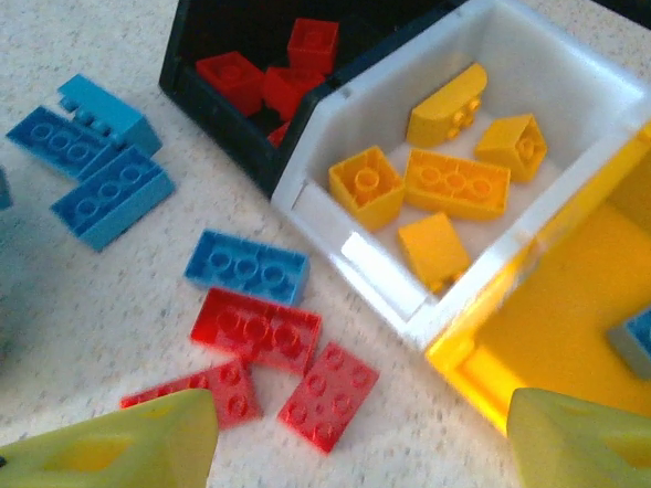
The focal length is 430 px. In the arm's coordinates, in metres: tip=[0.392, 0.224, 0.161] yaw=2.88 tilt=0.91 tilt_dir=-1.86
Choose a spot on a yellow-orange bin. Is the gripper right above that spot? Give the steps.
Yellow-orange bin: pixel (486, 368)
Where the gripper would land: (350, 440)
Offset right in the image: about 0.065 m
Offset up in the image: about 0.030 m
Image right, in the arm's axes = (cos(yaw), sin(yaw)) = (cos(2.88), sin(2.88)) = (-0.966, 0.259)
Image up, in the arm's axes = (-sin(yaw), cos(yaw)) = (-0.259, -0.966)
Move = offset right * image right + offset up * image up = 0.065 * (-0.966, 0.259) + 0.030 * (-0.259, -0.966) = (-0.071, -0.012) m
Goal = tip + move = (0.392, 0.224) + (-0.071, -0.012) = (0.321, 0.212) m
Distance to move = sqrt((-0.071)^2 + (-0.012)^2) = 0.072 m
Lined up (within 0.02 m)? 0.072 >= 0.02, so no
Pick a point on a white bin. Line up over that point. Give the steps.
White bin: pixel (376, 271)
Where the gripper would land: (350, 440)
Offset right in the image: about 0.013 m
Offset up in the image: about 0.080 m
Image right, in the arm's axes = (cos(yaw), sin(yaw)) = (cos(2.88), sin(2.88)) = (-0.966, 0.259)
Image up, in the arm's axes = (-sin(yaw), cos(yaw)) = (-0.259, -0.966)
Move = offset right * image right + offset up * image up = 0.013 * (-0.966, 0.259) + 0.080 * (-0.259, -0.966) = (-0.033, -0.074) m
Goal = tip + move = (0.392, 0.224) + (-0.033, -0.074) = (0.359, 0.150) m
Distance to move = sqrt((-0.033)^2 + (-0.074)^2) = 0.081 m
Lined up already (within 0.02 m)? 0.081 >= 0.02, so no
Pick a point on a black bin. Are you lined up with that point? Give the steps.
Black bin: pixel (216, 130)
Where the gripper would land: (350, 440)
Offset right in the image: about -0.084 m
Offset up in the image: about 0.175 m
Image right, in the arm's axes = (cos(yaw), sin(yaw)) = (cos(2.88), sin(2.88)) = (-0.966, 0.259)
Image up, in the arm's axes = (-sin(yaw), cos(yaw)) = (-0.259, -0.966)
Move = offset right * image right + offset up * image up = -0.084 * (-0.966, 0.259) + 0.175 * (-0.259, -0.966) = (0.036, -0.191) m
Goal = tip + move = (0.392, 0.224) + (0.036, -0.191) = (0.428, 0.033) m
Distance to move = sqrt(0.036^2 + (-0.191)^2) = 0.194 m
Lined up (within 0.02 m)? 0.194 >= 0.02, so no
